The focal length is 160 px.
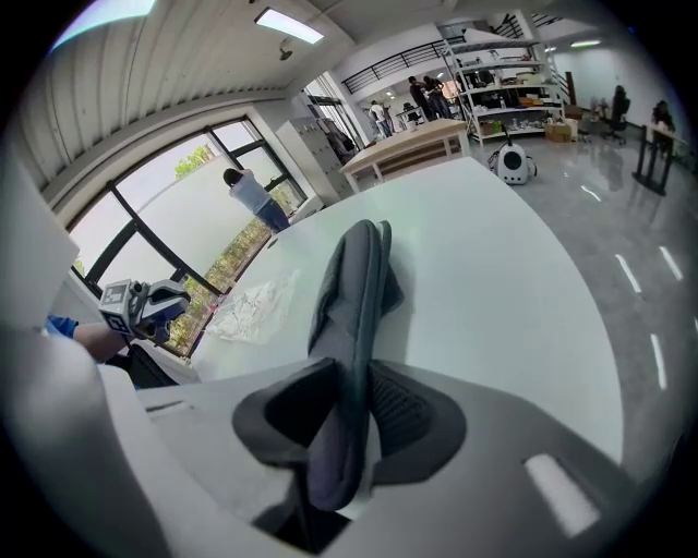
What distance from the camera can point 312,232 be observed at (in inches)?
17.53

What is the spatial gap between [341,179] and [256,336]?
147.87 inches

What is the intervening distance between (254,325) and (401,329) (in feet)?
0.945

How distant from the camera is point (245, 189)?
1.792m

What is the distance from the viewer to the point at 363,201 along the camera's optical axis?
402 millimetres

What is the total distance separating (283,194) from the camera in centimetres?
286.9

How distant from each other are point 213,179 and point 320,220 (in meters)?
2.644

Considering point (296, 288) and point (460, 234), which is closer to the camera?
point (460, 234)

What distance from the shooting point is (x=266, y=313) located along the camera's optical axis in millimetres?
301

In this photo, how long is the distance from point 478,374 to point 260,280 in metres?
0.494

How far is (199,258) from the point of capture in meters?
1.677

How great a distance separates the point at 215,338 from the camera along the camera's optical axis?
367mm

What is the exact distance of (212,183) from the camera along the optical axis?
69.59 inches

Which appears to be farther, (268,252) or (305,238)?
(268,252)

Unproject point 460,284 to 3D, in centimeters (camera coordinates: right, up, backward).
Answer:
(10.9, -0.8, -14.5)

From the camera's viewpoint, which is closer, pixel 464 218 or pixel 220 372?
pixel 464 218

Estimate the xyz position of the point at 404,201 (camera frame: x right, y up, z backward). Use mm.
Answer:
(107, 153, -304)

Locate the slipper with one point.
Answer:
(354,294)
